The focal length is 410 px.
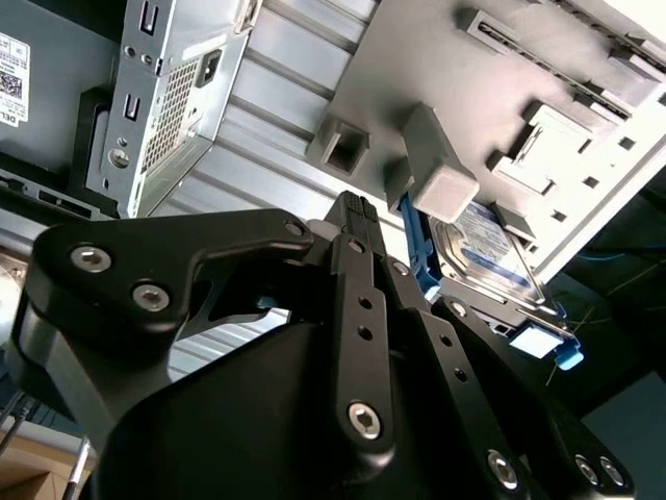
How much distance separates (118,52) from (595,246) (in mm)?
1478

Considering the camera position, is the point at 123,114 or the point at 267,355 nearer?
the point at 267,355

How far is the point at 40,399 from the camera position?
0.265 ft

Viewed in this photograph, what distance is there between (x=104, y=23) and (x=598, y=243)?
1.48 meters

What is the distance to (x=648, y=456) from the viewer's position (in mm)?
1506

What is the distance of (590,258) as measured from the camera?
1224mm

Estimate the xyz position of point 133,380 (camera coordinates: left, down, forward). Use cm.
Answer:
(3.3, 2.2, 6.8)

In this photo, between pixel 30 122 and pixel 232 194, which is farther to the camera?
pixel 232 194

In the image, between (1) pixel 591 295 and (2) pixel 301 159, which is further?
(1) pixel 591 295

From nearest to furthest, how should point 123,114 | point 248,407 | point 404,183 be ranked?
point 248,407 < point 123,114 < point 404,183

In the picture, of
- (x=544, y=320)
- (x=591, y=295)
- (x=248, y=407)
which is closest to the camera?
(x=248, y=407)

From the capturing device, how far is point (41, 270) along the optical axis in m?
0.07

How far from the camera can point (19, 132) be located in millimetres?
202

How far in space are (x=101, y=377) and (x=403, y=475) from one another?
0.05m

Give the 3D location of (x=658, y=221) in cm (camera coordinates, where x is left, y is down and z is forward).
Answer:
(-101.1, -8.2, 126.0)

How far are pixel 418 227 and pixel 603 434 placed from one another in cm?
194.4

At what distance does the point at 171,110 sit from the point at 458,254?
203 millimetres

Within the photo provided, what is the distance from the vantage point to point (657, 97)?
32.6 centimetres

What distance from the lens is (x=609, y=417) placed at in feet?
5.54

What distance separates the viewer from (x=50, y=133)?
0.20 m

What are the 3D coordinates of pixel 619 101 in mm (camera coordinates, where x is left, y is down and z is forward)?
(-212, -108, 300)

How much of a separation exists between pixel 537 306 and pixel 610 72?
0.643 ft

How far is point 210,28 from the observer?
21.0 centimetres
